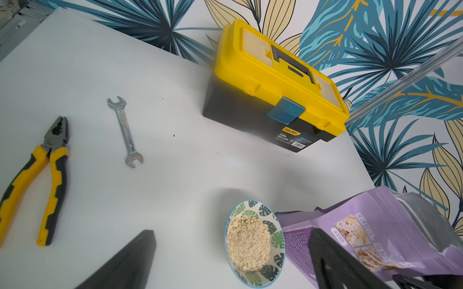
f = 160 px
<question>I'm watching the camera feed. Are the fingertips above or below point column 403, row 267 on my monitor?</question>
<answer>above</answer>
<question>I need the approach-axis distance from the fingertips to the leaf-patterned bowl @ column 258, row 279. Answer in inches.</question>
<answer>3.0</answer>
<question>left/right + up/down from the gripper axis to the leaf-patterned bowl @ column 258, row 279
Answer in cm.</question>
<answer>right by 4.3, then down by 21.2</answer>
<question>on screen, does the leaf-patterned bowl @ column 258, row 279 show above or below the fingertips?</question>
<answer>below</answer>
